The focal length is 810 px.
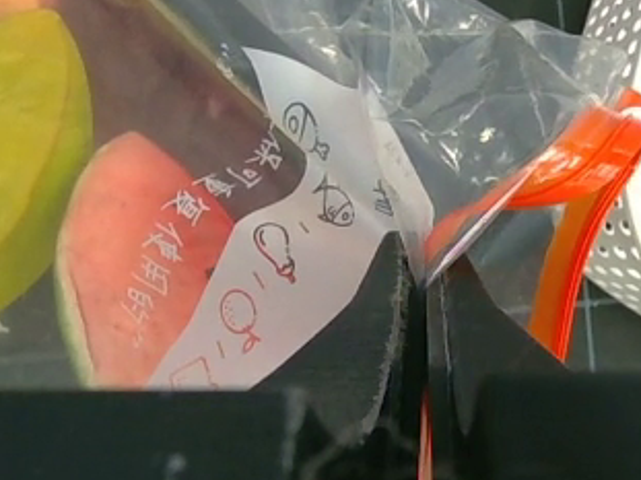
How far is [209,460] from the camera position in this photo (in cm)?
3.5

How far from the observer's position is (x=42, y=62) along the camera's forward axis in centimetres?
22.6

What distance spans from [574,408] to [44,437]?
0.02 metres

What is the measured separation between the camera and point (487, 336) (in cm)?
9.8

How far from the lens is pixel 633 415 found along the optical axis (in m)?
0.03

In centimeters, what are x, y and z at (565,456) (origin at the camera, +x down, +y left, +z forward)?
(0.9, -1.0, 3.4)

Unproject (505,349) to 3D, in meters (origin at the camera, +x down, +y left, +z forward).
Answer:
(0.013, -0.021, 0.093)

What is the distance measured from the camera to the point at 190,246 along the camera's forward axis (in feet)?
0.66

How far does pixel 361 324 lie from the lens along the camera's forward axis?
105 millimetres

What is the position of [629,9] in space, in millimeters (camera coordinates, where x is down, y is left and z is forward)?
(-101, -134, 331)

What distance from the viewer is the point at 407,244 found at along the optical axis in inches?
5.52

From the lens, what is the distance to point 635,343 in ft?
1.29

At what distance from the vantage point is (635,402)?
34 mm
